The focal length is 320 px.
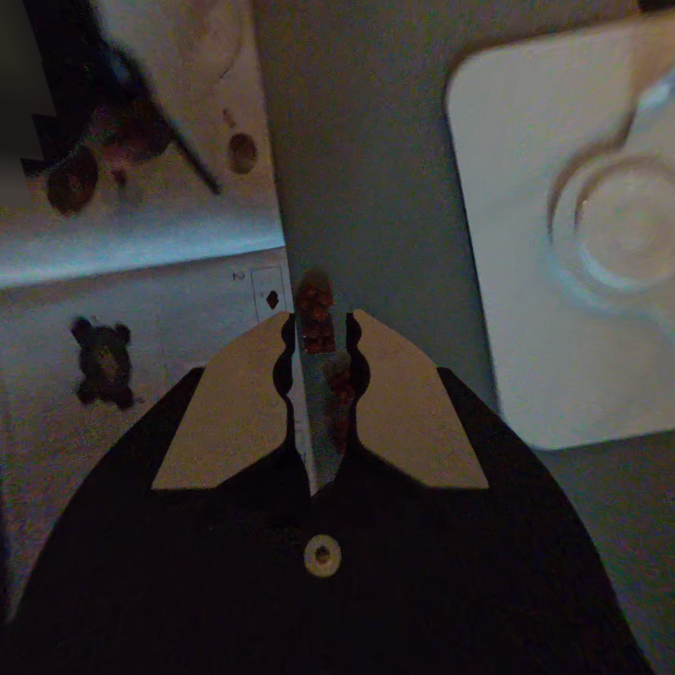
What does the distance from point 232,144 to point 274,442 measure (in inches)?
6.86

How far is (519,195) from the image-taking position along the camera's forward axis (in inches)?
7.19

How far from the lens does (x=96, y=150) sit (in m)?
0.167

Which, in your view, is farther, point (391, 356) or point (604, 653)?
point (391, 356)

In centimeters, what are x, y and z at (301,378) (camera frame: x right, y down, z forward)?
(-2.1, 2.4, 18.1)

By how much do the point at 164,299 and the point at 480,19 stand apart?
243 millimetres

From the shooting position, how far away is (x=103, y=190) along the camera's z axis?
169 mm

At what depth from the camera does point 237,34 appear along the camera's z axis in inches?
7.05

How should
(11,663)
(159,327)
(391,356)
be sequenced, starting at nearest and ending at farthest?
(11,663) < (391,356) < (159,327)

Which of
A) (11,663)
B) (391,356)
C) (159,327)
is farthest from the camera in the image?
(159,327)

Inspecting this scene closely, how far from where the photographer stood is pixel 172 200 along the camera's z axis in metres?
0.172

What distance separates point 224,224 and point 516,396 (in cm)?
19.0

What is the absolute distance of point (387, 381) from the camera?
89mm

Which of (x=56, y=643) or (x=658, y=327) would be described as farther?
(x=658, y=327)

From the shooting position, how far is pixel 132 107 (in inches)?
4.70

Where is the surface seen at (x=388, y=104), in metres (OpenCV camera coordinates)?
(0.029, -0.134, 0.183)

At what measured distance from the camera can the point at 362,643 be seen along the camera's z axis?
41 millimetres

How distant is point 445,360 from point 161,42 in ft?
0.574

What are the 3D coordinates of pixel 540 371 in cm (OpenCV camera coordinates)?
(11.5, 1.9, 18.4)

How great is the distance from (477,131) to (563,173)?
54 millimetres

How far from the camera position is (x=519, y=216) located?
0.183 m

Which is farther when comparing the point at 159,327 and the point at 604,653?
the point at 159,327

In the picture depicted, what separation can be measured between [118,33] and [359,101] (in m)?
0.137
